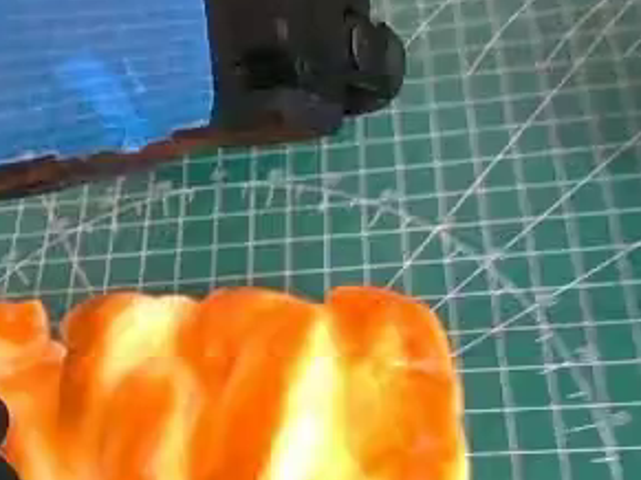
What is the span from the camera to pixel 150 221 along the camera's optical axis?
232 millimetres

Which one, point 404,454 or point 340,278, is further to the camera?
point 340,278

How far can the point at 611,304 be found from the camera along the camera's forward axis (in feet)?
0.662

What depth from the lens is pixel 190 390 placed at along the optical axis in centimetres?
15.8

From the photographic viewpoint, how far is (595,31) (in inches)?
9.69

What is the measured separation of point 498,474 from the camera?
18.4 cm

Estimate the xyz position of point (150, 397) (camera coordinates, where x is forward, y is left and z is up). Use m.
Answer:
(0.156, 0.031, -0.029)

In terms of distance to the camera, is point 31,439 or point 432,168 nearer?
point 31,439

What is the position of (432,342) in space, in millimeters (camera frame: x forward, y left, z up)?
(162, -20, -19)

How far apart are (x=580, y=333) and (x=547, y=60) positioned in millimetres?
82

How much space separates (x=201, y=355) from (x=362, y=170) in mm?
86

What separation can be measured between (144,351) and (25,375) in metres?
0.026

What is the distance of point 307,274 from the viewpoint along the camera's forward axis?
21.6 cm

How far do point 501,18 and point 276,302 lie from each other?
5.05 inches

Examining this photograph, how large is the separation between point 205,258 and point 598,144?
102 millimetres

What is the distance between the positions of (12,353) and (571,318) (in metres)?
0.123

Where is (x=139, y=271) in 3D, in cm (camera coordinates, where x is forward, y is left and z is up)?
(22.3, 4.8, -0.8)

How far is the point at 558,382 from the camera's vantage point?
0.193 meters

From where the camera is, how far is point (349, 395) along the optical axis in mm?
155

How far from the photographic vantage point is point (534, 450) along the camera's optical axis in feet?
0.610
